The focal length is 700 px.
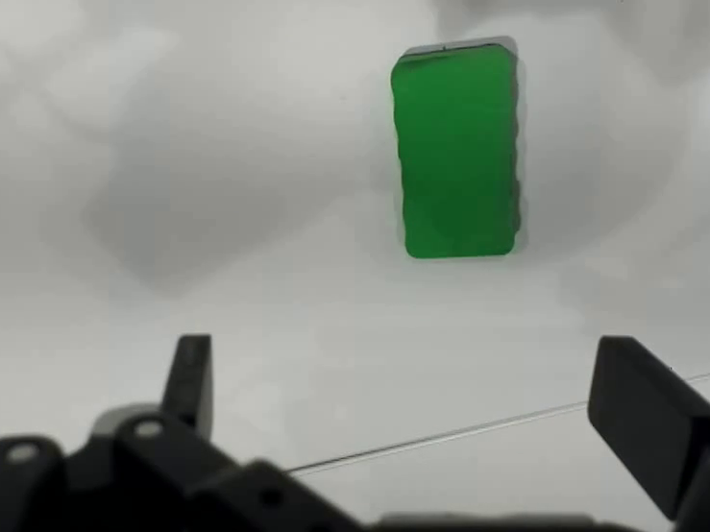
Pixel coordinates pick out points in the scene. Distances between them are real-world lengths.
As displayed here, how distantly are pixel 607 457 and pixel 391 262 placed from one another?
6.84 inches

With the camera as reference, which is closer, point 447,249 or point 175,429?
point 175,429

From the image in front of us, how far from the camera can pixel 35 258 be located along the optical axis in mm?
438

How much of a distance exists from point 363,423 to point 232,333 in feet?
0.33

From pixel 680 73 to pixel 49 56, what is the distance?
320mm

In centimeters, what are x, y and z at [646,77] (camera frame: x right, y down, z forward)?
(13.1, -8.6, 34.4)

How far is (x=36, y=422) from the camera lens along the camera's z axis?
0.50 m

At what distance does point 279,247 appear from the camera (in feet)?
1.34

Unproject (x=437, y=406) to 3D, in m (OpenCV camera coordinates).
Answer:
(0.049, 0.086, 0.437)

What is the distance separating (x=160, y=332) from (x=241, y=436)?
0.09 m

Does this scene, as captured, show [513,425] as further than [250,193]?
Yes

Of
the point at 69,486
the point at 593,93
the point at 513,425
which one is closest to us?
the point at 69,486

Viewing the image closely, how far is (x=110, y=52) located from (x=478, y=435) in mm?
310

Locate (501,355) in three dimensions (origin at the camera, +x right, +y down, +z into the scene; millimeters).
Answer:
(82, 52, 415)

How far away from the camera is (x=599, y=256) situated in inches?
15.06

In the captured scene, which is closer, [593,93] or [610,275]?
[593,93]

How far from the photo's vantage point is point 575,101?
1.157 feet

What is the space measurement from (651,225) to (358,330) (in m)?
0.16

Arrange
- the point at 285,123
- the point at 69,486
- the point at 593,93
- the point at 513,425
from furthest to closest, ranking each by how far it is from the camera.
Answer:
the point at 513,425 > the point at 285,123 > the point at 593,93 > the point at 69,486

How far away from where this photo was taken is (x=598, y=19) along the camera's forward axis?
33.7 cm

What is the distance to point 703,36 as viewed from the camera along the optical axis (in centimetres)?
33.4

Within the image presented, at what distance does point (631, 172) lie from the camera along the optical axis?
363 millimetres

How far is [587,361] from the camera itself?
40.9 cm
